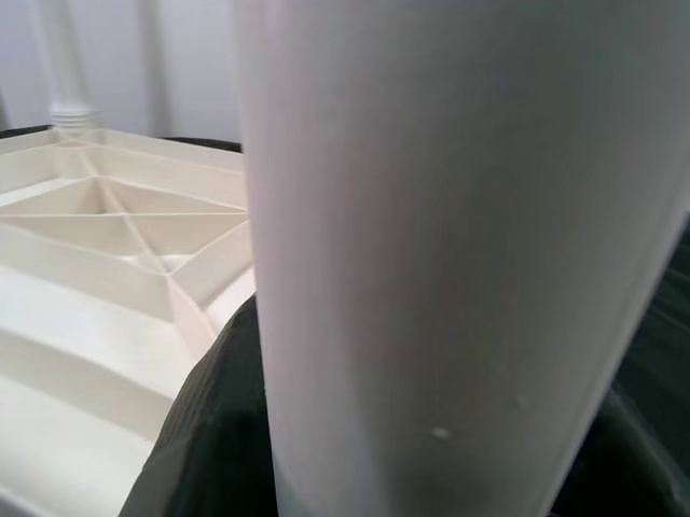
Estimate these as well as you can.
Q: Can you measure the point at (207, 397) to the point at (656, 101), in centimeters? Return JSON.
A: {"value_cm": 6.7}
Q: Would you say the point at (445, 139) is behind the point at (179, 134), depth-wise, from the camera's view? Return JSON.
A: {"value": false}
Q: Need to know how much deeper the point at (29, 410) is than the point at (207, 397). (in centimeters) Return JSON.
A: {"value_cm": 12.6}
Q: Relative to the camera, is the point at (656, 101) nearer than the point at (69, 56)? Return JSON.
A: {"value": true}
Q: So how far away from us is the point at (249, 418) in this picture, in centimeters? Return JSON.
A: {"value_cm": 6.2}
